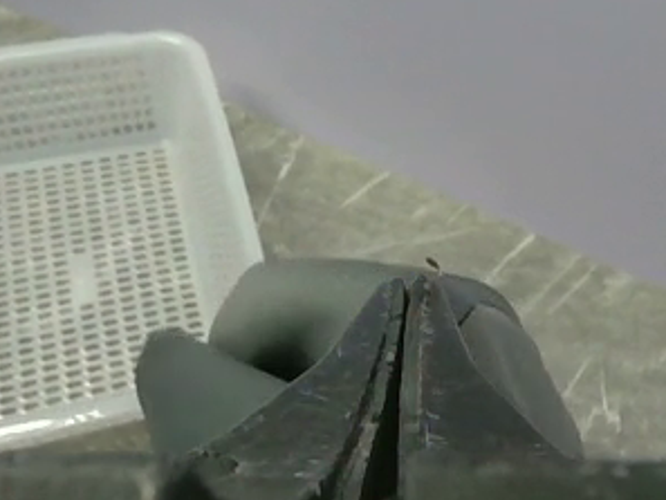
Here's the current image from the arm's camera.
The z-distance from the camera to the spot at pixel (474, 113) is 0.74 m.
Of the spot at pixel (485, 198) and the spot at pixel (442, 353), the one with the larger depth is the spot at pixel (485, 198).
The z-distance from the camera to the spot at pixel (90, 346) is 0.72 m.
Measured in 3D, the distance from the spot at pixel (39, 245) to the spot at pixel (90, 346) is 0.11 m.
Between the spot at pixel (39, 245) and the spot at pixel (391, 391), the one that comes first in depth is the spot at pixel (391, 391).
